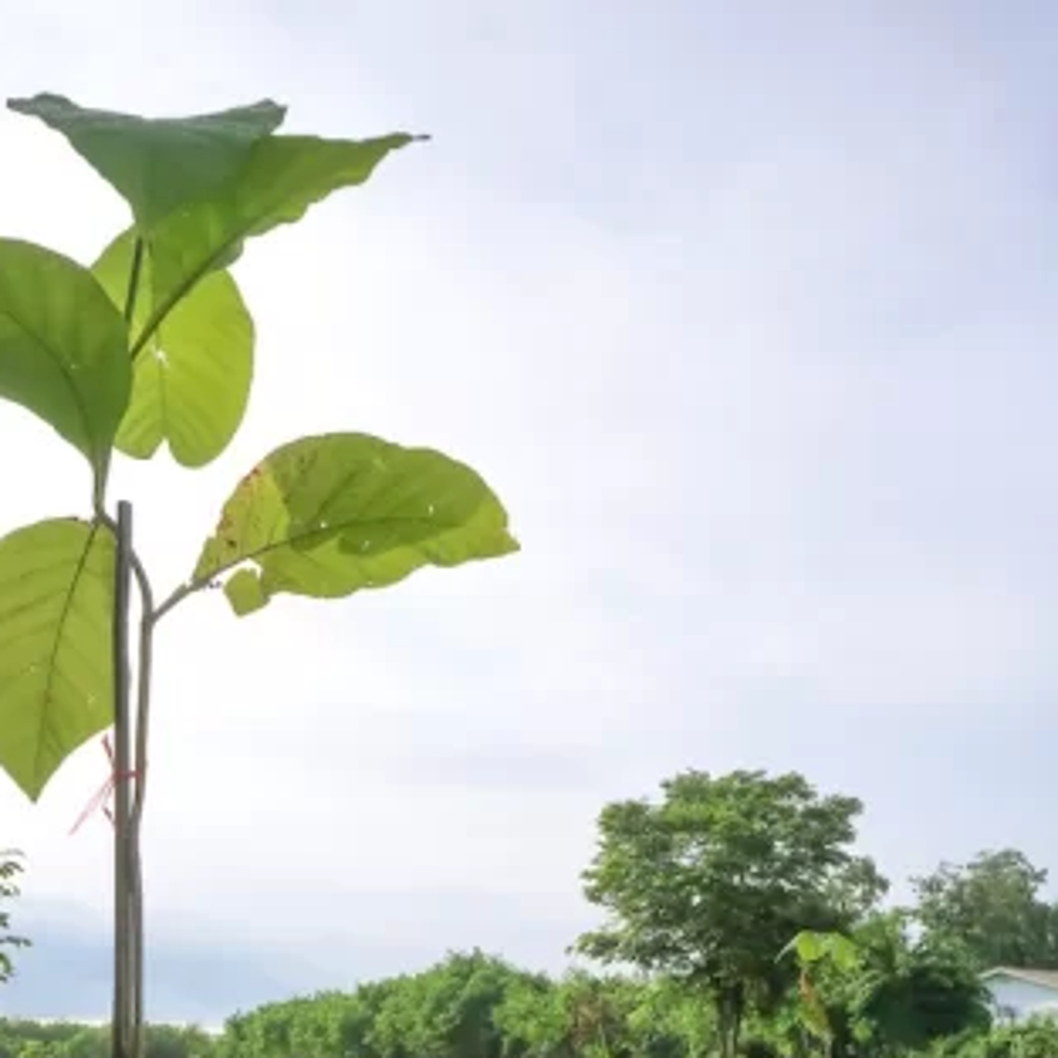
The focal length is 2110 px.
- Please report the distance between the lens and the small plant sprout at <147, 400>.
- 208.7 cm
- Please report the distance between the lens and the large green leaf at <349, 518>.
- 195.6 cm
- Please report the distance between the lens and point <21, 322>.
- 178.9 cm
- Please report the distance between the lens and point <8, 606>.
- 196.7 cm
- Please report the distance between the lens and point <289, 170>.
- 183.0 cm
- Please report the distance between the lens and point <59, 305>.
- 178.2 cm
